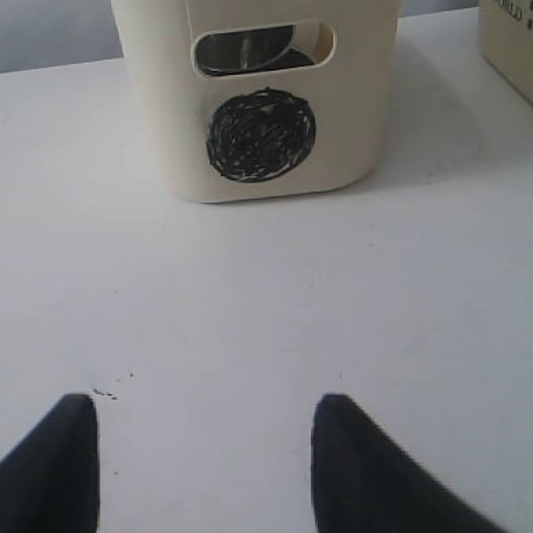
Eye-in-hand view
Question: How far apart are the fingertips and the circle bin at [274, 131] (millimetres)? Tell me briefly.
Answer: About 310 mm from the circle bin at [274, 131].

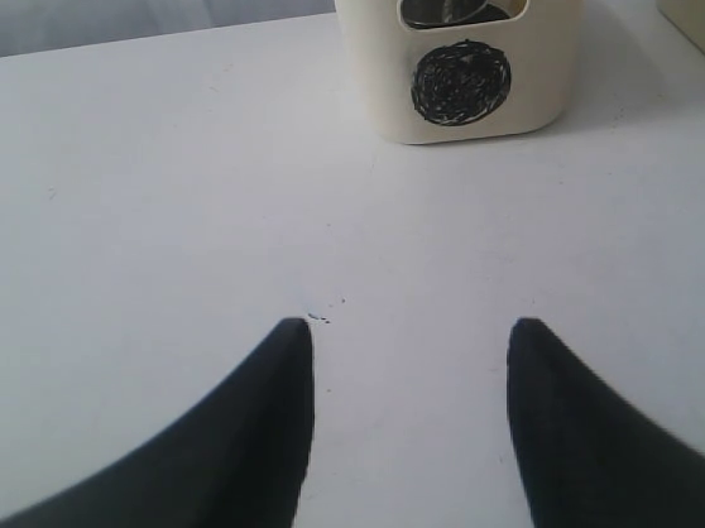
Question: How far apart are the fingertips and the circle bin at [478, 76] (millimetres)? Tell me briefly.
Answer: About 290 mm from the circle bin at [478, 76].

